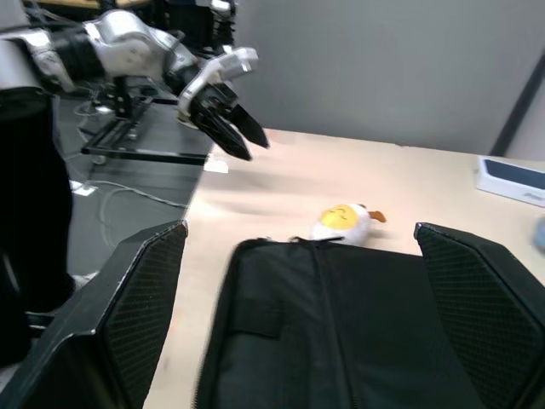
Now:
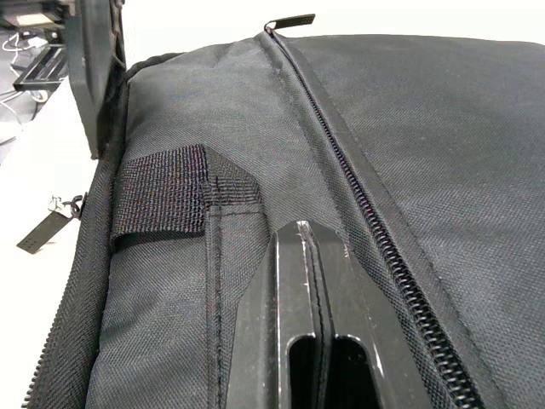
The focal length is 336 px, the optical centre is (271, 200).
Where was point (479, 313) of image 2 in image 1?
out of view
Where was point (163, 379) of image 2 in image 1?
out of view
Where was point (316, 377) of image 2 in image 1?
out of view
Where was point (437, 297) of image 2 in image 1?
out of view
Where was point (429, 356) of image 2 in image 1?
out of view
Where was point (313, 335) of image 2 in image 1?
out of view
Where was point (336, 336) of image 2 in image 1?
out of view
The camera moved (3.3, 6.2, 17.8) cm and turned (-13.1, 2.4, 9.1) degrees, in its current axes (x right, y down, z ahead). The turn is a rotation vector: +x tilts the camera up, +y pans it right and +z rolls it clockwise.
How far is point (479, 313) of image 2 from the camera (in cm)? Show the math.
In image 1: out of view, so can't triangulate
Depth ≈ 8.3 cm
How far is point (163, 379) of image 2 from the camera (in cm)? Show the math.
In image 1: out of view, so can't triangulate
Depth ≈ 8.2 cm
